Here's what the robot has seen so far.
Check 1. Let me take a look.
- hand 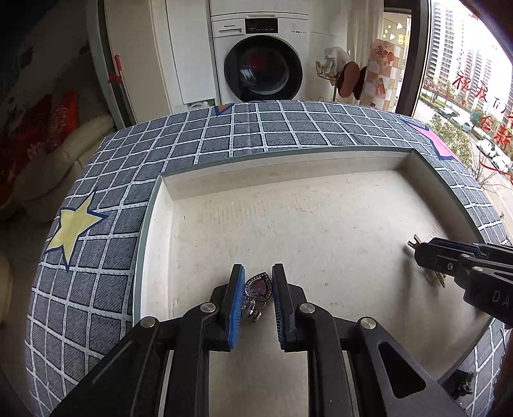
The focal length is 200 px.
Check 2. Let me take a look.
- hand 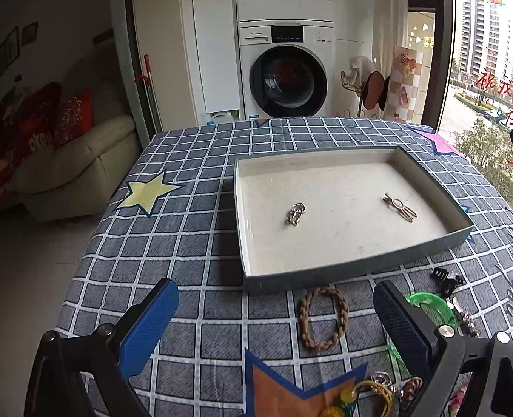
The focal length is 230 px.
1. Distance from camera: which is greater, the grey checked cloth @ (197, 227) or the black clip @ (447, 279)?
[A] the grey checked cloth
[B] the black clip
A
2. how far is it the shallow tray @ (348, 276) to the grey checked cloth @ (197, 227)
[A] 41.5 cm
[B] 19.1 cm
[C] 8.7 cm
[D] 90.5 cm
B
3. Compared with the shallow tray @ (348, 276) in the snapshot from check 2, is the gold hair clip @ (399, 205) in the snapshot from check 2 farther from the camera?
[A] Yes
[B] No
A
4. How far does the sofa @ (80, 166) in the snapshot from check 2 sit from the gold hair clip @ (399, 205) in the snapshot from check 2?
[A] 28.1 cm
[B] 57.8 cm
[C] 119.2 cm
C
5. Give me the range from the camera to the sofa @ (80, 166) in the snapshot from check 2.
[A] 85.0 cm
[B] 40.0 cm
A
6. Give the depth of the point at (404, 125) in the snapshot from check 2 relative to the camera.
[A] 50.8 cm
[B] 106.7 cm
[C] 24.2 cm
A
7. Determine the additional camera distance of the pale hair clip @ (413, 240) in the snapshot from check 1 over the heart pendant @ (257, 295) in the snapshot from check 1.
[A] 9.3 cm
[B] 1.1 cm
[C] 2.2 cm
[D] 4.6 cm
C
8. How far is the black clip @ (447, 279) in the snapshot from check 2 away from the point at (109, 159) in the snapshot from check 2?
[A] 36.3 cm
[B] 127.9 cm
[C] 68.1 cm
B
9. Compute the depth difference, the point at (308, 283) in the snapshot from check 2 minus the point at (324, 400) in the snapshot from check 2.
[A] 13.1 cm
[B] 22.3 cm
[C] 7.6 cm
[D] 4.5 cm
C
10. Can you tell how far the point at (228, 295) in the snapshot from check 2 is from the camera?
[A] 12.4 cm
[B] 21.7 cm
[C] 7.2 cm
B
